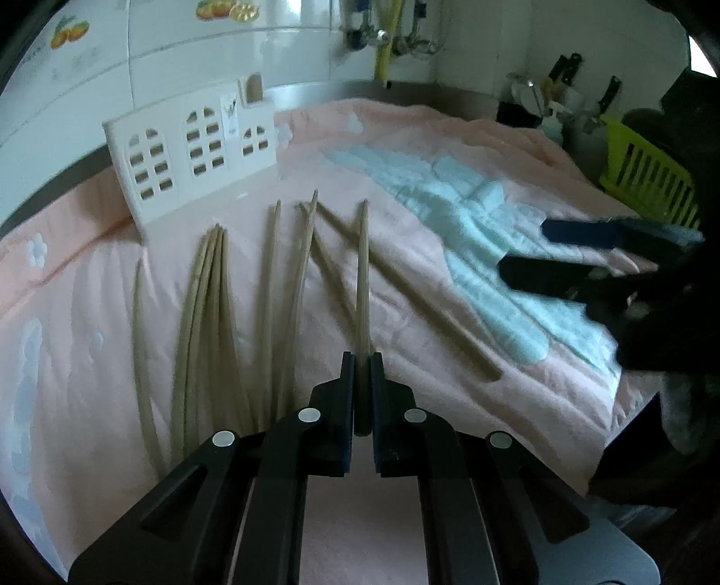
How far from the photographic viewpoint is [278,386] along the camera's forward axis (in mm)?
138

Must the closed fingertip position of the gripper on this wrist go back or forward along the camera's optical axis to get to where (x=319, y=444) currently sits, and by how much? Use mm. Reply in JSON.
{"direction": "back", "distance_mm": 62}

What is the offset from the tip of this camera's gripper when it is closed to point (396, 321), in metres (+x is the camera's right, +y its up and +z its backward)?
(0.021, 0.015, -0.042)

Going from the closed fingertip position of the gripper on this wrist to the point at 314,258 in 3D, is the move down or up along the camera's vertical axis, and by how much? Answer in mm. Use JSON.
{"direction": "up", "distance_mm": 60}

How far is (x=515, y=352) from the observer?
15.5 centimetres

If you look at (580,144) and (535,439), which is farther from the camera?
(580,144)

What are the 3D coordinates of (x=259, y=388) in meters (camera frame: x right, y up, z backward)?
(-0.056, -0.053, -0.137)

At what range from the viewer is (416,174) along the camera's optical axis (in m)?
0.35

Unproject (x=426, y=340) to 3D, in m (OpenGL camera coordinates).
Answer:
(0.039, -0.030, -0.163)

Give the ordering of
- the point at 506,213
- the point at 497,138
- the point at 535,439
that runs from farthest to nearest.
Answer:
the point at 497,138, the point at 506,213, the point at 535,439

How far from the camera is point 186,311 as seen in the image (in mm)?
169

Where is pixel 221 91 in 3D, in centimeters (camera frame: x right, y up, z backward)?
(-14.0, 19.8, -19.5)

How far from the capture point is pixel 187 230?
24.2 cm

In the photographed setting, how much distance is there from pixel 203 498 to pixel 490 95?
727mm

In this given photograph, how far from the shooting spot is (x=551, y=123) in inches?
15.68

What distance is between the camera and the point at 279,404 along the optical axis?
0.428 ft

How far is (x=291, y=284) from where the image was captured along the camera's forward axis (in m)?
0.19

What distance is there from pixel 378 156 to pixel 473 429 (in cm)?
39.0

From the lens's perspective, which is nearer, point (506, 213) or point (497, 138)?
point (506, 213)

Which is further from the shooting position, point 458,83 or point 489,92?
point 458,83

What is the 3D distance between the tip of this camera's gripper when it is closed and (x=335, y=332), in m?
0.04

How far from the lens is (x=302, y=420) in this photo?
7.3 cm

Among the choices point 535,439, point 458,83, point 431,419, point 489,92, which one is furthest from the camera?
point 458,83

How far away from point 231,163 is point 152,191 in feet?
0.31

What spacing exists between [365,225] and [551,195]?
0.30 meters

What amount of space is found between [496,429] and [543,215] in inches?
11.37

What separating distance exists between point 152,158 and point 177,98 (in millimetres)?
62
